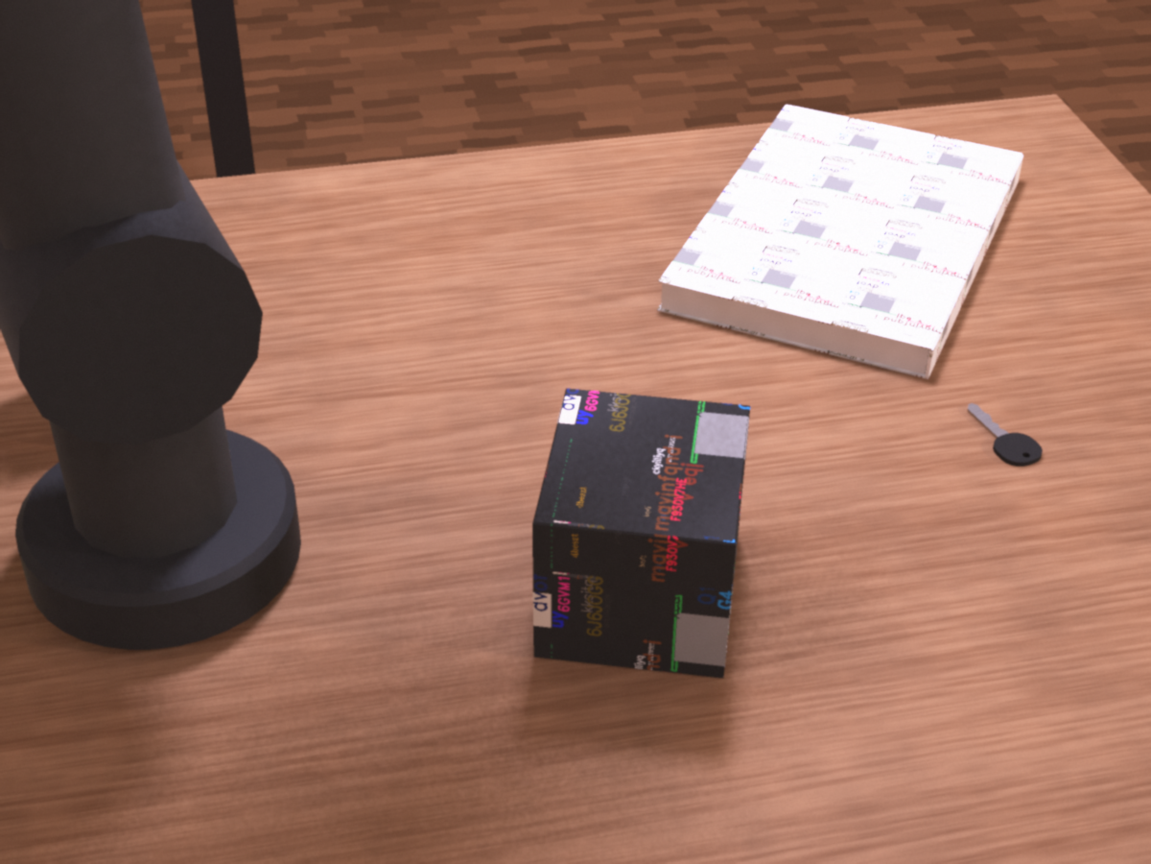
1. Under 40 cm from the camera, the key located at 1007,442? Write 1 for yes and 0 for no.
0
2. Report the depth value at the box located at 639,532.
69.1 cm
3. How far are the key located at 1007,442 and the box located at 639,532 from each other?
26.6 cm
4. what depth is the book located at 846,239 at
98.4 cm
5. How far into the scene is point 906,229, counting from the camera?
99.3 cm
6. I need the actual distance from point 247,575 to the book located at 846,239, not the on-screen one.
42.8 cm
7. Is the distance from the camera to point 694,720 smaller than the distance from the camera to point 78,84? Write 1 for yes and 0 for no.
0
